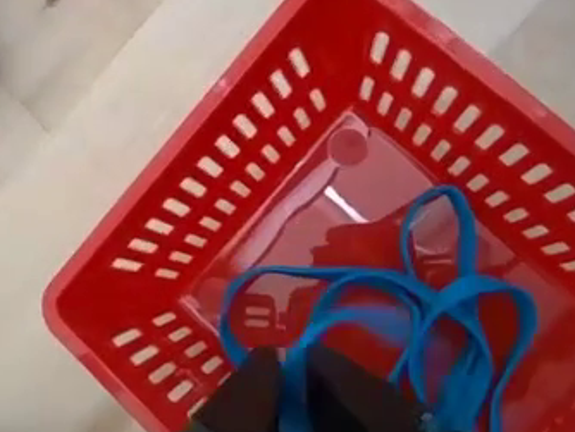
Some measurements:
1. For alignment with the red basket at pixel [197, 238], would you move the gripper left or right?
For the red basket at pixel [197, 238], it's left.
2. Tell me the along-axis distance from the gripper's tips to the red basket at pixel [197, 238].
About 2.8 inches.
